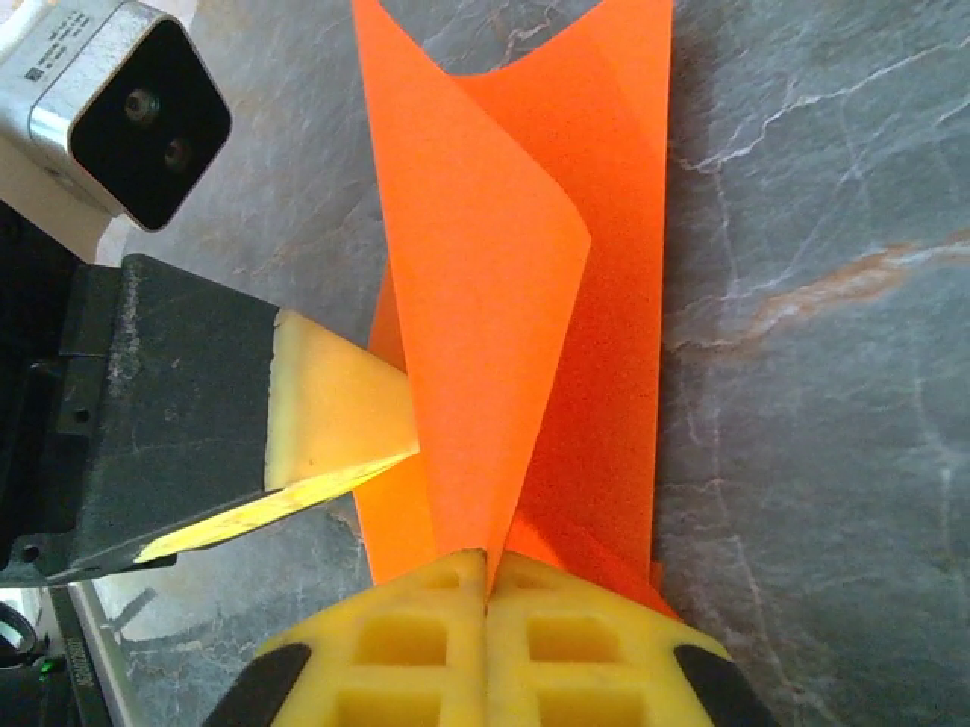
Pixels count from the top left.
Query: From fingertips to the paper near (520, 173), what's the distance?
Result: It's 2.8 in.
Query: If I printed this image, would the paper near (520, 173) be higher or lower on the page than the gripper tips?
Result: The paper near (520, 173) is higher in the image.
